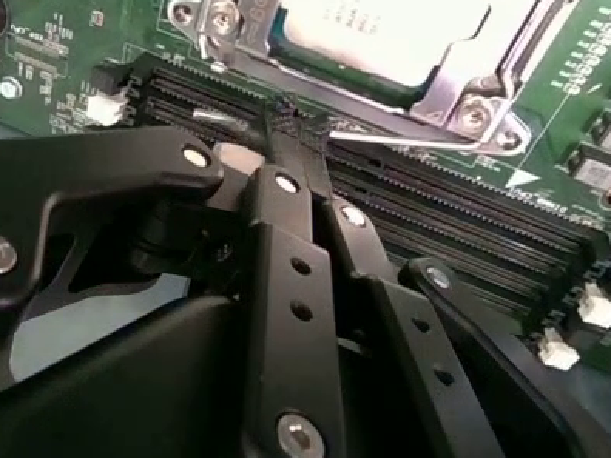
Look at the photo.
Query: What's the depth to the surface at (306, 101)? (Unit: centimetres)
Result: 17.1
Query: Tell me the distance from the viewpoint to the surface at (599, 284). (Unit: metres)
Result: 0.175
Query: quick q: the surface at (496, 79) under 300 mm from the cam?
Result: Yep.
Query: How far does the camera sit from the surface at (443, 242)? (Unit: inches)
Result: 7.5
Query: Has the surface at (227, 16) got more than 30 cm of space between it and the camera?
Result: Nope.
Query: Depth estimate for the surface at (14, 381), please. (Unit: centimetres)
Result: 6.8
